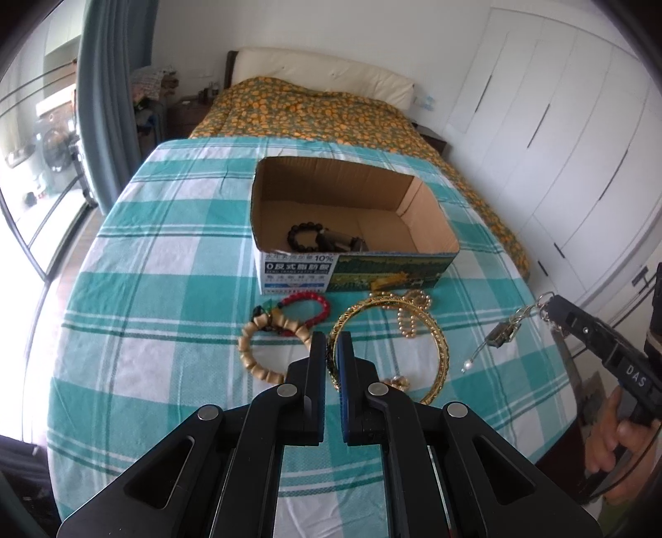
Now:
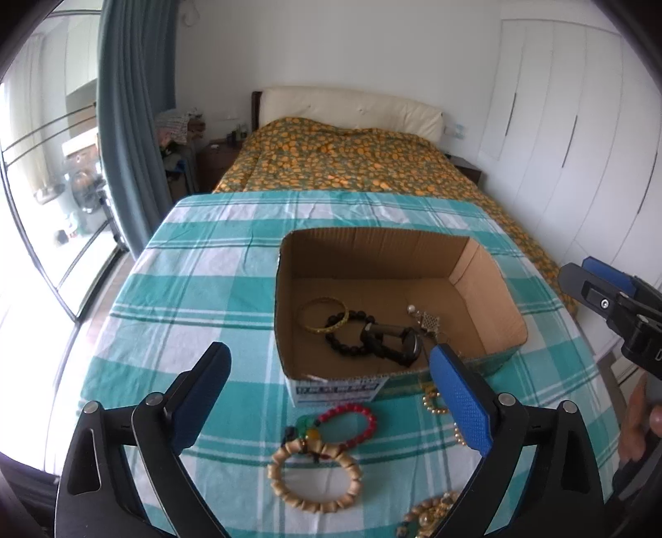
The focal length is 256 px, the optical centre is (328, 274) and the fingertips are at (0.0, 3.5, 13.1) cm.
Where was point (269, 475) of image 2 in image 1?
[239, 348]
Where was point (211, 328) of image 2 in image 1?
[191, 237]
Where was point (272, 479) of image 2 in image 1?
[242, 351]
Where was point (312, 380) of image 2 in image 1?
[278, 254]
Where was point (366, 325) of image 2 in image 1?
[321, 230]
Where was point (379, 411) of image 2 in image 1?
[332, 301]
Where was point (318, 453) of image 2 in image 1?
[281, 327]
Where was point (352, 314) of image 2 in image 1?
[311, 225]
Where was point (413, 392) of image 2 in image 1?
[360, 286]
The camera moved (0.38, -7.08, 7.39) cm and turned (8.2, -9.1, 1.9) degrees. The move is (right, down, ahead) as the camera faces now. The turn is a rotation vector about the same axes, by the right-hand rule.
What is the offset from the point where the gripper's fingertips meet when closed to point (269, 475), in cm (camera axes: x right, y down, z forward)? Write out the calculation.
Same point in image 1: (239, 348)
Lens distortion: too large to triangulate
Depth by eye ≈ 18.1 cm
Right of the camera ≈ -5.6 cm
Down from the camera ≈ 18.9 cm
Offset = (right, down, depth) - fingertips = (-5.6, 18.9, 18.1) - (0.0, 3.5, 13.1) = (-5.6, 15.4, 5.0) cm
Is that point where the fingertips would close? no
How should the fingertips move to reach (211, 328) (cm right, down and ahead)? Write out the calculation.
Same point in image 1: (191, 237)
Lens distortion: too large to triangulate
Depth by eye ≈ 31.4 cm
Right of the camera ≈ -15.8 cm
Down from the camera ≈ 7.3 cm
Offset = (right, down, depth) - fingertips = (-15.8, 7.3, 31.4) - (0.0, 3.5, 13.1) = (-15.8, 3.8, 18.3) cm
Is that point where the fingertips would close? no
